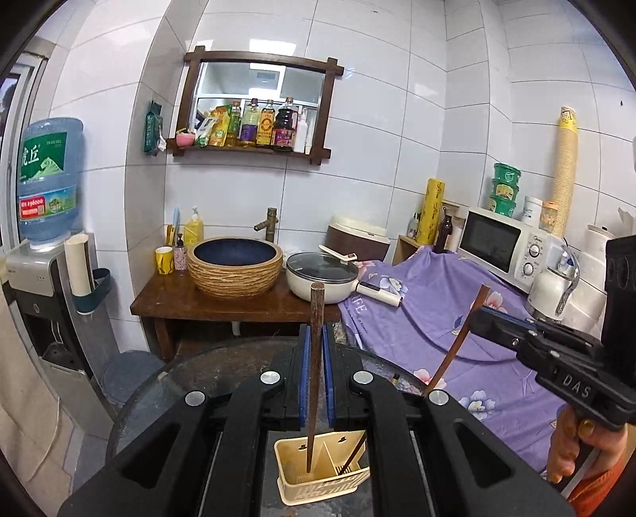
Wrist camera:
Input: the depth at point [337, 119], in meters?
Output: 1.048 m
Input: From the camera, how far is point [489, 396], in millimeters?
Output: 566 mm
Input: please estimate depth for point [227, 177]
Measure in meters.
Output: 1.036 m
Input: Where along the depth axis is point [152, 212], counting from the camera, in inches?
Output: 33.7 in
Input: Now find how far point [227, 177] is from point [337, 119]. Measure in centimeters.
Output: 60.8 cm
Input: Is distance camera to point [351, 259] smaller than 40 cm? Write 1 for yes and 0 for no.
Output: 0
